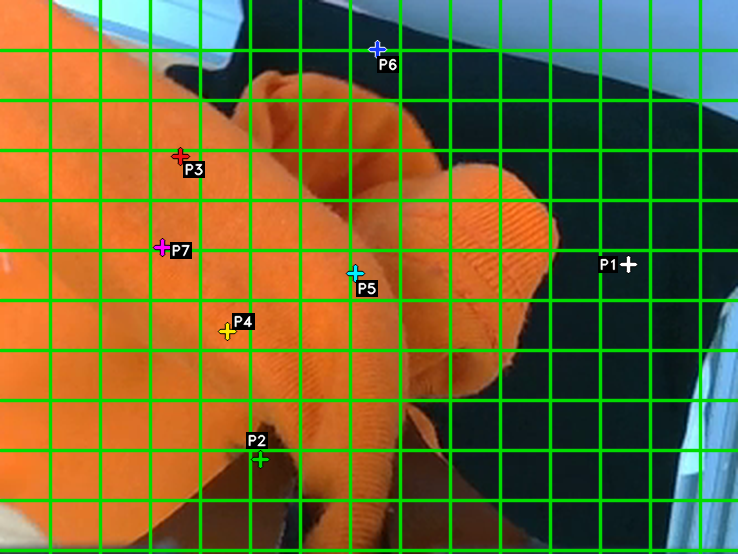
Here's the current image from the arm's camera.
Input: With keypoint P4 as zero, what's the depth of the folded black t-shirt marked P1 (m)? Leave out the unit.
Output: 0.242
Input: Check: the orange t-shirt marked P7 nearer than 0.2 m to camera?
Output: yes
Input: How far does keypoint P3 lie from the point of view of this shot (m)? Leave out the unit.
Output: 0.124
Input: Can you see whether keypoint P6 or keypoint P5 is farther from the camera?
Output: keypoint P6
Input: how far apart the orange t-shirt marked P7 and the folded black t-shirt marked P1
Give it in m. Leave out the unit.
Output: 0.272
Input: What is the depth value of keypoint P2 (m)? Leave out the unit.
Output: 0.104
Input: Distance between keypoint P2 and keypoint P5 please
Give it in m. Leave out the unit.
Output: 0.026
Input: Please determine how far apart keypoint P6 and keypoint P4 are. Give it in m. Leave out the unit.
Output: 0.253
